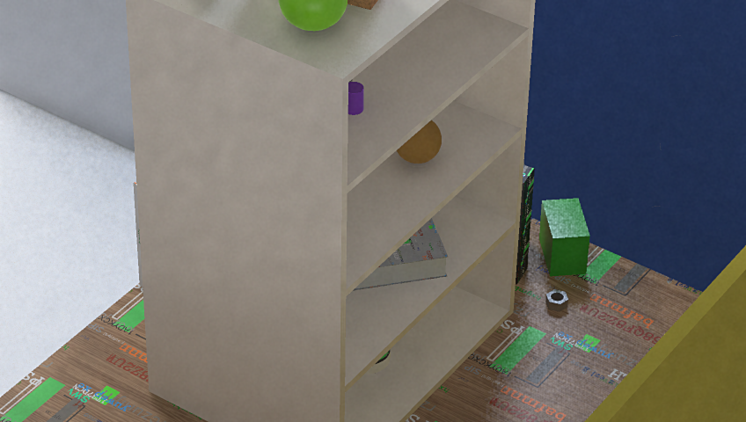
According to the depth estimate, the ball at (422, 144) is 9.0 feet from the camera.
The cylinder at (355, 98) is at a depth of 8.5 feet.
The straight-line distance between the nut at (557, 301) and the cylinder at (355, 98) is 1.8 feet.
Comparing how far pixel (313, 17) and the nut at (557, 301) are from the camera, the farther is the nut at (557, 301).
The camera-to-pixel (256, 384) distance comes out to 9.1 feet.
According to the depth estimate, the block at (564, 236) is 10.0 feet from the camera.
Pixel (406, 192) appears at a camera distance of 9.0 feet.
